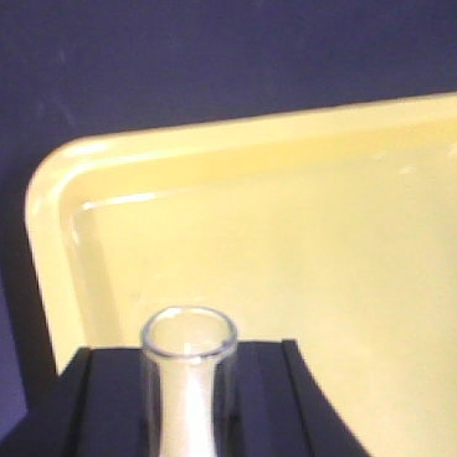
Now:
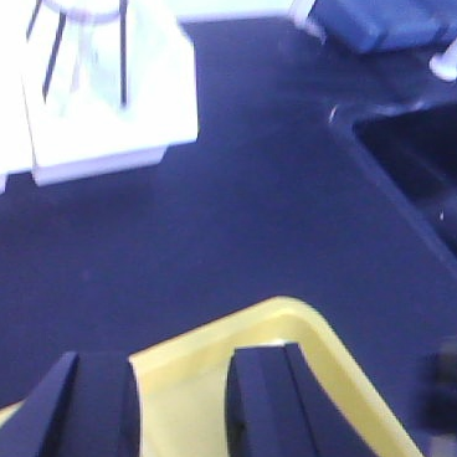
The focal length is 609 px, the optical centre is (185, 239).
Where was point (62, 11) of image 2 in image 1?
out of view
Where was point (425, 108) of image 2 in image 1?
out of view
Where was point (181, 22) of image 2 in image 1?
out of view
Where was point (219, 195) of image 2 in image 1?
out of view
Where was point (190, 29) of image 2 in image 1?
out of view
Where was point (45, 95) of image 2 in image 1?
out of view
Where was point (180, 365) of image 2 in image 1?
[361, 143]
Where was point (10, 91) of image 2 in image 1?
out of view
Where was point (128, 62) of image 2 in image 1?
out of view
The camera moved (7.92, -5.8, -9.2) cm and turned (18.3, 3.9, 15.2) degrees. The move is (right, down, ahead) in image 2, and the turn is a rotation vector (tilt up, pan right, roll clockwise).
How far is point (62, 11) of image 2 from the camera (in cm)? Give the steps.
In image 1: out of view, so can't triangulate
Estimated depth ≈ 50.0 cm
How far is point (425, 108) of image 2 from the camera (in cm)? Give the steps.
In image 1: out of view, so can't triangulate
Estimated depth ≈ 82.6 cm
